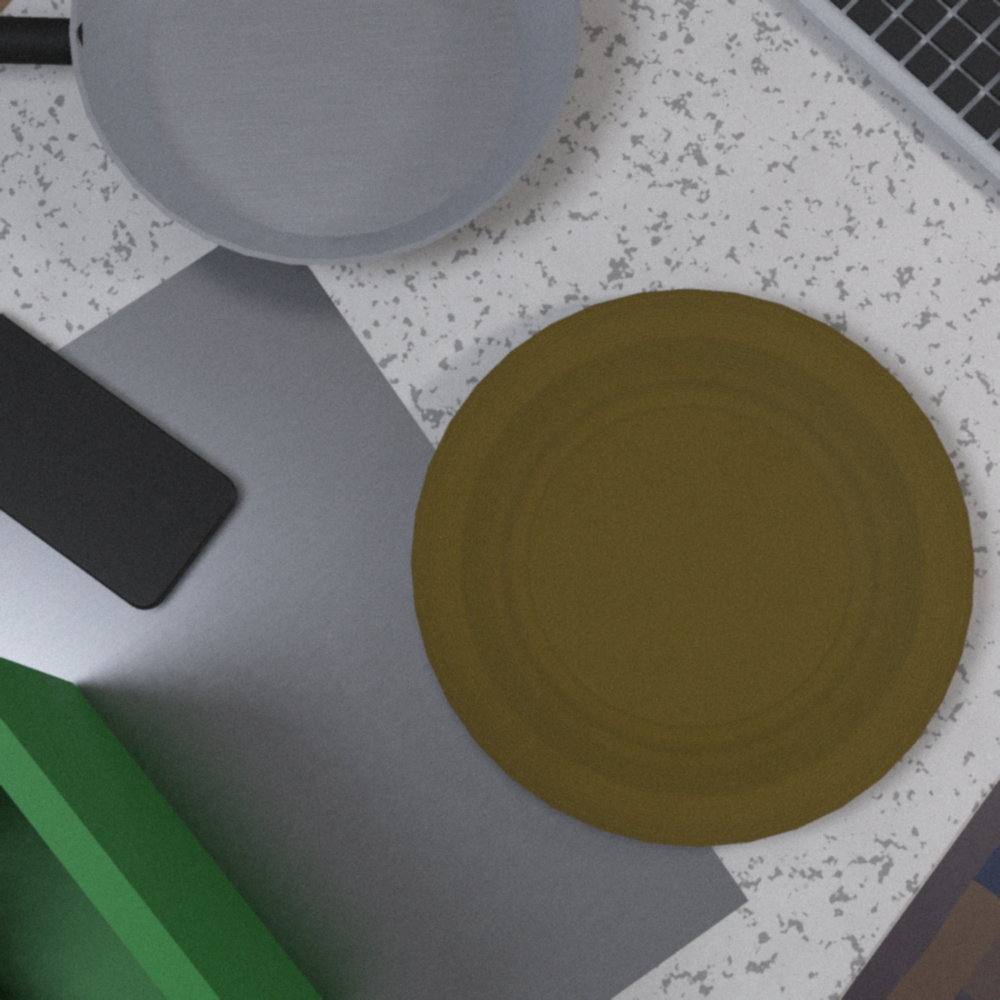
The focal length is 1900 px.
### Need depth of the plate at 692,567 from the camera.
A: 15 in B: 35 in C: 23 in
B

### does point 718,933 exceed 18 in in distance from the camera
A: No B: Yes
B

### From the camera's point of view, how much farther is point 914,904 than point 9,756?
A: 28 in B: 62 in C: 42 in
C

